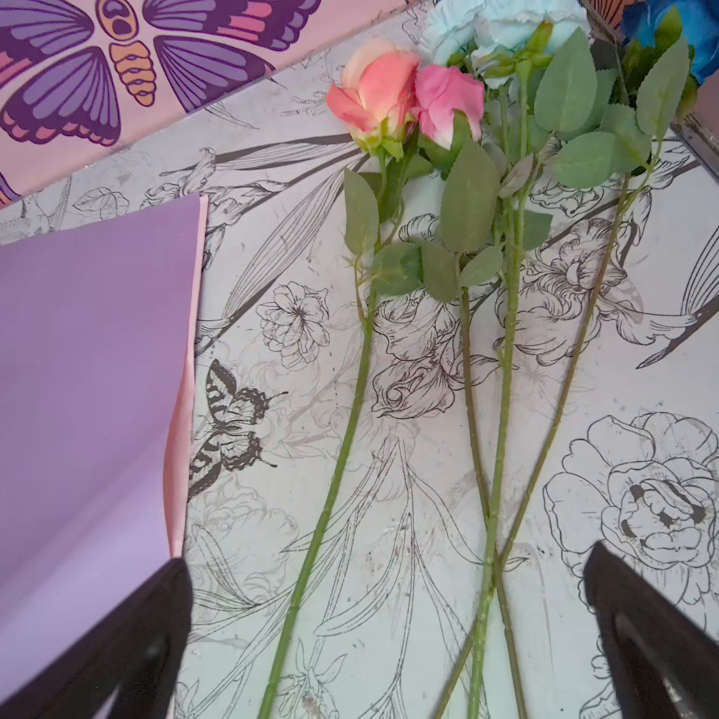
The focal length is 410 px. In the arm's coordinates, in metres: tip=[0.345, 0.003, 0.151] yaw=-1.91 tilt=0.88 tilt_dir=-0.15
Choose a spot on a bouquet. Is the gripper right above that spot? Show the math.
Bouquet: at (565, 96)
Where the gripper would land: (443, 550)
Offset right in the picture ~ 0.095 m
Offset up in the picture ~ 0.240 m
Picture right, in the arm's axes = (cos(yaw), sin(yaw)) = (cos(-1.91), sin(-1.91)) = (-0.333, -0.943)
Picture up, in the arm's axes = (-sin(yaw), cos(yaw)) = (0.943, -0.333)
Move = offset right * picture right + offset up * picture up = 0.095 * (-0.333, -0.943) + 0.240 * (0.943, -0.333) = (0.195, -0.170) m
Goal = tip + move = (0.345, 0.003) + (0.195, -0.170) = (0.540, -0.167) m
Length of the move = sqrt(0.195**2 + (-0.170)**2) = 0.259 m
Lined up (within 0.02 m)? 0.259 >= 0.02, so no
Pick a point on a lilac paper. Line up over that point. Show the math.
Lilac paper: at (11, 522)
Where the gripper would land: (443, 550)
Offset right in the picture ~ -0.299 m
Offset up in the picture ~ 0.017 m
Picture right, in the arm's axes = (cos(yaw), sin(yaw)) = (cos(-1.91), sin(-1.91)) = (-0.333, -0.943)
Picture up, in the arm's axes = (-sin(yaw), cos(yaw)) = (0.943, -0.333)
Move = offset right * picture right + offset up * picture up = -0.299 * (-0.333, -0.943) + 0.017 * (0.943, -0.333) = (0.116, 0.276) m
Goal = tip + move = (0.345, 0.003) + (0.116, 0.276) = (0.461, 0.279) m
Length of the move = sqrt(0.116**2 + 0.276**2) = 0.299 m
Lined up to begin with (within 0.02 m)? 0.299 >= 0.02, so no
